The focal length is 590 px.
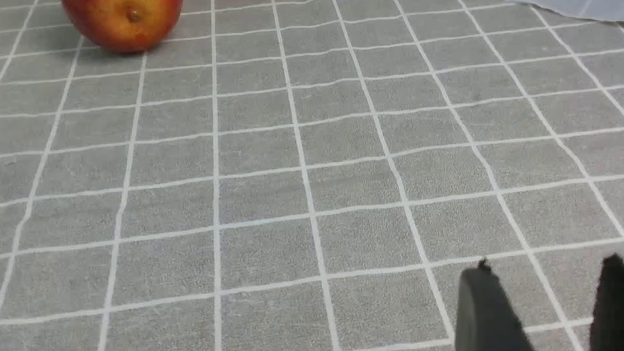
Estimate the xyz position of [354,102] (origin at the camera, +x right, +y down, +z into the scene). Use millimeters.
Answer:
(26, -45, 363)

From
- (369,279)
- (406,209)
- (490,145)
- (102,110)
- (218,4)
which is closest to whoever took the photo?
(369,279)

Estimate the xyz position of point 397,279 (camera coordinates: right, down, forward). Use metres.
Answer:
(0.038, 0.046, 0.261)

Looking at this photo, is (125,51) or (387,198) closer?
(387,198)

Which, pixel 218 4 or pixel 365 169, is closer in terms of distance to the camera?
pixel 365 169

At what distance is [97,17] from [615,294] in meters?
0.359

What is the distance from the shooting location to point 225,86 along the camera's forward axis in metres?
0.384

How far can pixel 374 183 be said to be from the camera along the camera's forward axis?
30.8 cm

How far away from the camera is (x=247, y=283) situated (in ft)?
0.870

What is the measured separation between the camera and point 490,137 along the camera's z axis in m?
0.330

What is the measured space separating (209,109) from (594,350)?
0.291m

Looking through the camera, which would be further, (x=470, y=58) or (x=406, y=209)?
(x=470, y=58)

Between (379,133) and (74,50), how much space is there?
0.237 metres

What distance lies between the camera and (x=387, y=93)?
0.367m

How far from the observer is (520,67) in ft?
1.244

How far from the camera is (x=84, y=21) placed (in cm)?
38.7

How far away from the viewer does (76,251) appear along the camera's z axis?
0.286 m

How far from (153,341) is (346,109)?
17.8 centimetres

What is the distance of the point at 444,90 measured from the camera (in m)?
0.366

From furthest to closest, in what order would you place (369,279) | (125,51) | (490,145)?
(125,51), (490,145), (369,279)

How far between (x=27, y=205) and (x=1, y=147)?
0.060 m

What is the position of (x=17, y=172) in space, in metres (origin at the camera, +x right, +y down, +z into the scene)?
(-0.163, -0.002, 0.331)

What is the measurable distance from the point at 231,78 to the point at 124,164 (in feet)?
0.319
